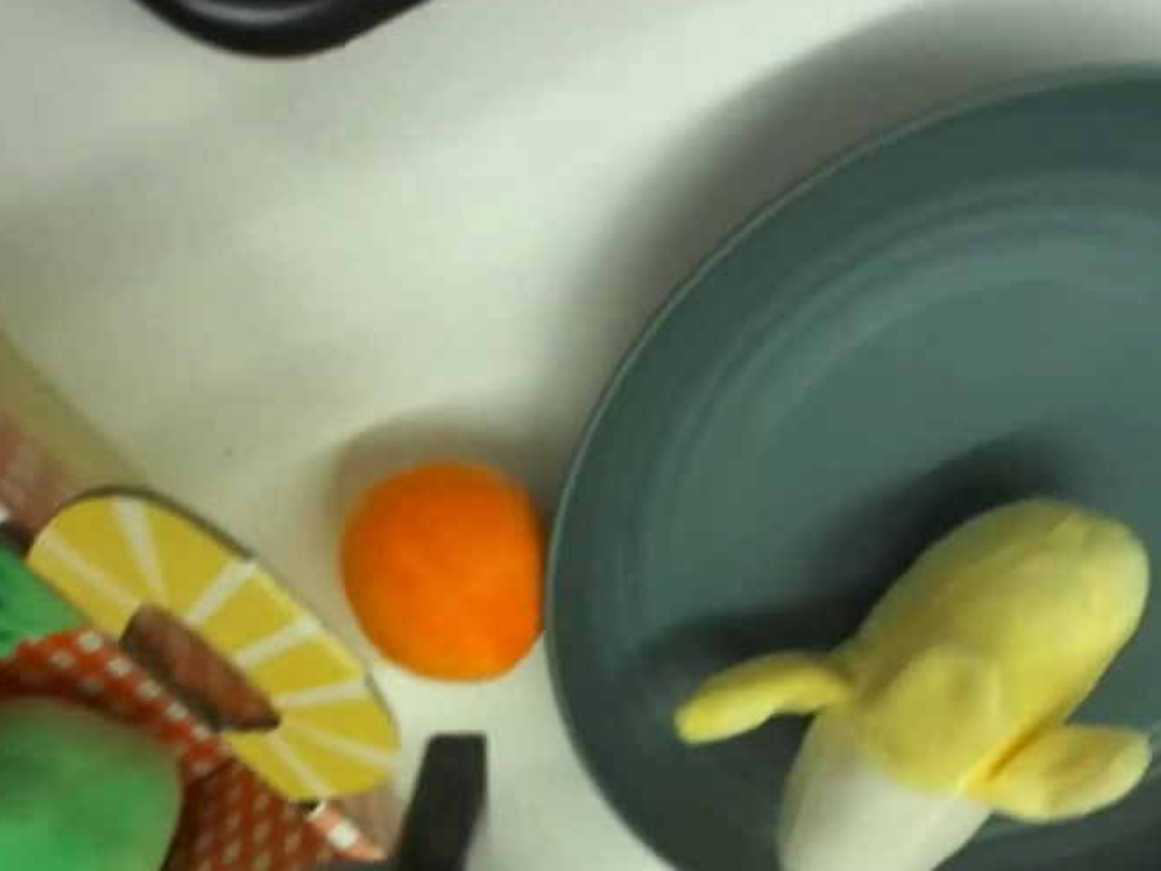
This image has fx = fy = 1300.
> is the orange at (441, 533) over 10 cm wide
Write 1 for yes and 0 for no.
0
